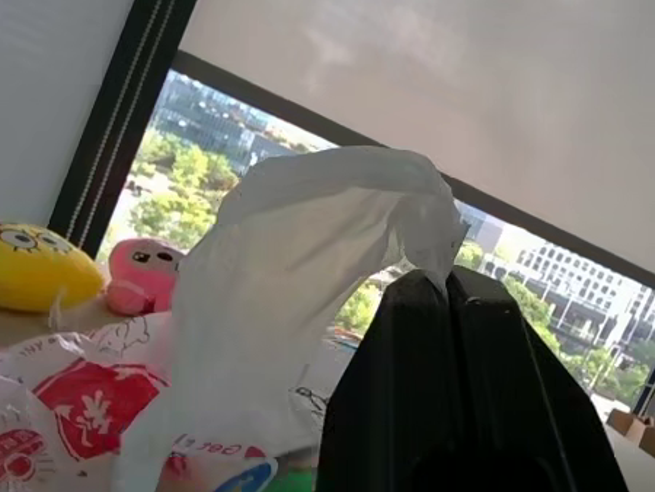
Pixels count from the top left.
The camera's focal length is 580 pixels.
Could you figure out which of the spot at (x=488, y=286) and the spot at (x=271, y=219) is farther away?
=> the spot at (x=271, y=219)
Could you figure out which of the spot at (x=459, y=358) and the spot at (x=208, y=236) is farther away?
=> the spot at (x=208, y=236)
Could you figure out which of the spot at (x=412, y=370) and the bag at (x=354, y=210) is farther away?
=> the bag at (x=354, y=210)
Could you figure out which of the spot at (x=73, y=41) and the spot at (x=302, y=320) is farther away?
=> the spot at (x=73, y=41)
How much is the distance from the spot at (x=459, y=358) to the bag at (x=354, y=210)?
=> 5.4 cm
